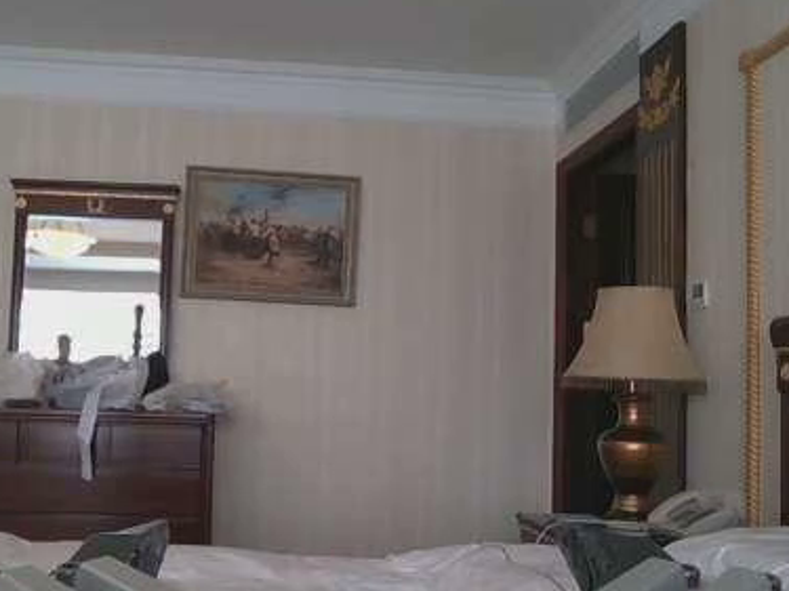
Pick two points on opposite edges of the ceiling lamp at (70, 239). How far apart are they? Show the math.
Real size ≈ 30.7 cm
Edges: (26, 239), (95, 239)
Apparent size = 95 - 26 = 69 px
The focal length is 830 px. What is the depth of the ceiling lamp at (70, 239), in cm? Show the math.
Distance from the camera = focal length · real size / apparent size = 830 · 30.7 / 69 = 369.3 cm
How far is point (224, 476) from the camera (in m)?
3.760
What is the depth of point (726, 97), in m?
2.541
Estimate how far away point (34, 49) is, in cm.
373.1
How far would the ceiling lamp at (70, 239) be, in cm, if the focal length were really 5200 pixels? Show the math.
Distance from the camera = focal length · real size / apparent size = 5200 · 30.7 / 69 = 2313.6 cm
